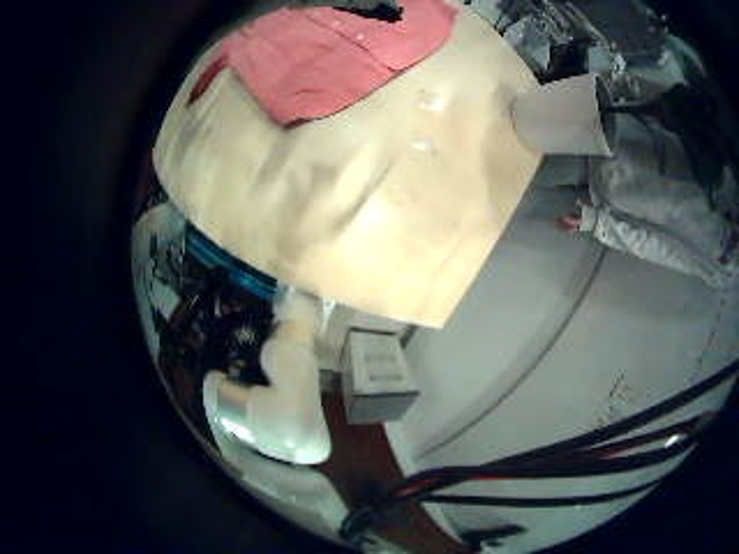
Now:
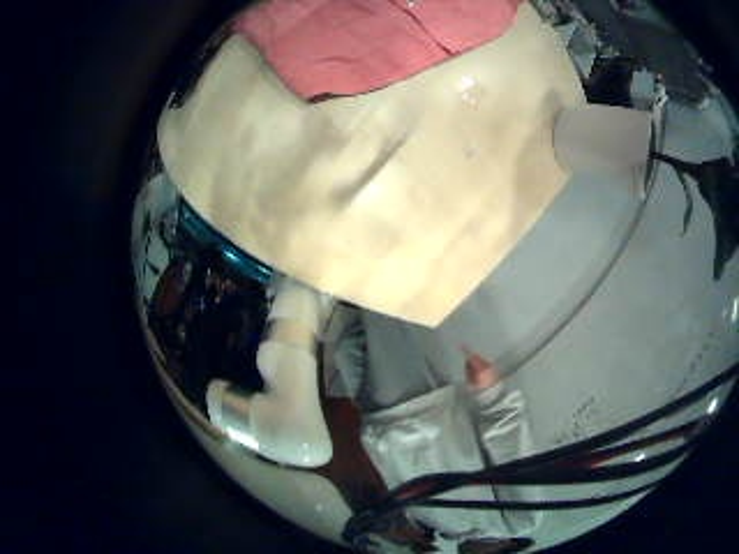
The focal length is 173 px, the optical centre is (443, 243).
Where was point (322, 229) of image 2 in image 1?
[315, 239]
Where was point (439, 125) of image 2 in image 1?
[402, 133]
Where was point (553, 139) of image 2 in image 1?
[513, 125]
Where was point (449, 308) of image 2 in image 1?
[449, 306]
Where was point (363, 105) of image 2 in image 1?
[332, 125]
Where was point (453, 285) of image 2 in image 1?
[449, 280]
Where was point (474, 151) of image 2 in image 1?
[438, 149]
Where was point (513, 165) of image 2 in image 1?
[479, 155]
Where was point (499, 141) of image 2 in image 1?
[461, 137]
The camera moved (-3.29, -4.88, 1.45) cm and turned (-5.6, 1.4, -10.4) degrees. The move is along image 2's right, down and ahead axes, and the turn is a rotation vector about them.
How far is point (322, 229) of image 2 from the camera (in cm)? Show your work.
Same point in image 1: (315, 239)
Lens distortion: too large to triangulate
Depth ≈ 22.7 cm
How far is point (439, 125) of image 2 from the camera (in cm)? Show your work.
Same point in image 1: (402, 133)
Lens distortion: too large to triangulate
Depth ≈ 22.4 cm
